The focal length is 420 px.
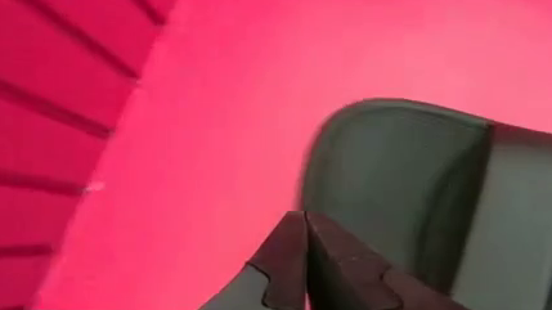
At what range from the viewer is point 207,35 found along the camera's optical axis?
0.21m

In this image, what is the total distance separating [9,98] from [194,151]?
80 mm

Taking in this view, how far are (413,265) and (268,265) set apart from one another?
0.11 metres

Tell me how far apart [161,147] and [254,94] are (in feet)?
0.17

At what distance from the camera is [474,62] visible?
0.18 metres

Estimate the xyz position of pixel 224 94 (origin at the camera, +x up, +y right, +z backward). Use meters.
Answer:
(0.030, -0.025, -0.203)

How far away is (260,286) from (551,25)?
0.594 feet

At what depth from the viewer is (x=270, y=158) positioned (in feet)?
0.63

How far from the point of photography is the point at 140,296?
0.617 feet

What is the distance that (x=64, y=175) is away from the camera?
0.19 meters

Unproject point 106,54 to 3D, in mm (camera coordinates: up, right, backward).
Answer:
(46, -78, -188)

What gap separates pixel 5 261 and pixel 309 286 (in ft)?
0.51

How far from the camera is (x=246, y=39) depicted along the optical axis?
0.21 metres

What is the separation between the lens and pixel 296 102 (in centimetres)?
19.5

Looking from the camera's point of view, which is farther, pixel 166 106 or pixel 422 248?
pixel 166 106

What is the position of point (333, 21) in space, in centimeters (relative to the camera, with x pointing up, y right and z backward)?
(6.4, 2.7, -20.0)

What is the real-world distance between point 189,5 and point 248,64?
0.05m

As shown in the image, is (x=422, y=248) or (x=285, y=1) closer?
(x=422, y=248)

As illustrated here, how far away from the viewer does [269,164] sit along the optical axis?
19.1cm

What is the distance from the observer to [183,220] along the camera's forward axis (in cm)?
19.3
